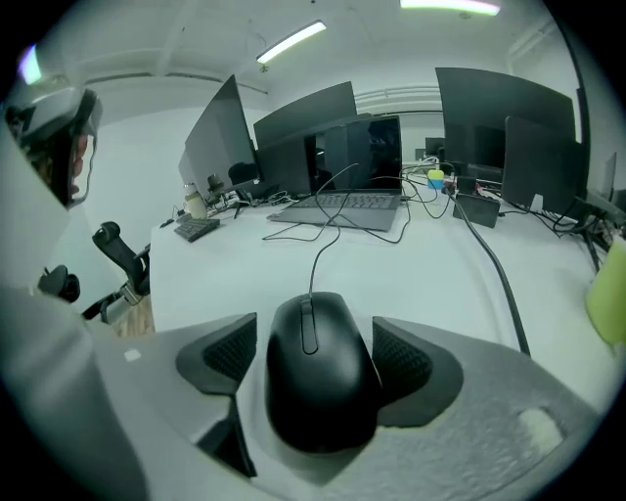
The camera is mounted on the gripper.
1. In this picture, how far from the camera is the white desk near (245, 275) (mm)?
201 mm
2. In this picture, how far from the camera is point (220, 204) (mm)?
945 mm
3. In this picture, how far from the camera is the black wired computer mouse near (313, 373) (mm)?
71 mm
